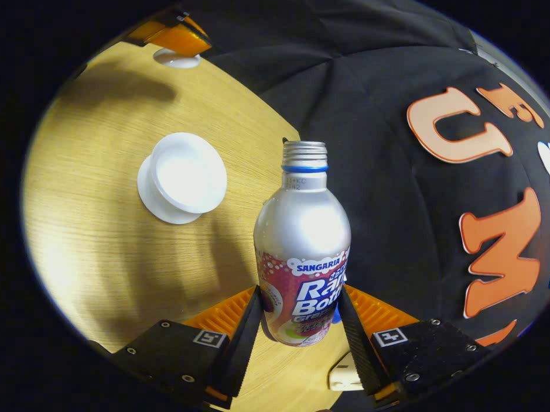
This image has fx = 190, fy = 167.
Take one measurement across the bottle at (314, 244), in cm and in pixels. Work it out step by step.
Actual size ≈ 5.2 cm
Edges: (254, 244), (350, 244)
Size in pixels = 350 - 254 = 96 px
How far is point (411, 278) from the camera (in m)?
0.364
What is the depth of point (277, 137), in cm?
51.3
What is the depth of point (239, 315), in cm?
9.2
